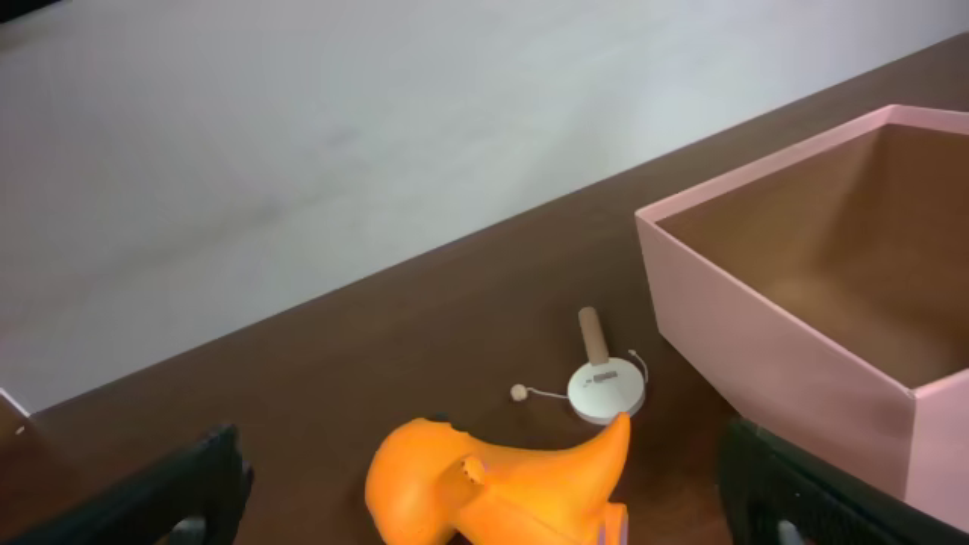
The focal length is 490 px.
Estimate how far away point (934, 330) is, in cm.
28.2
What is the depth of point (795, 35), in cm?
60.7
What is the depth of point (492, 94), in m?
0.57
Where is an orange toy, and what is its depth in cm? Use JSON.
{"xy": [451, 483], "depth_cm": 23.5}
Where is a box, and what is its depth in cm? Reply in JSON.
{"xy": [806, 255], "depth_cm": 35.5}
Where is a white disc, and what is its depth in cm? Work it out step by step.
Location: (607, 385)
Edges: (571, 402), (643, 378)
Apparent size = √((643 − 571)² + (402 − 378)²) = 76 px
Real size ≈ 4.9 cm
Distance = focal length × real size / apparent size = 490 × 4.9 / 76 = 31.6 cm
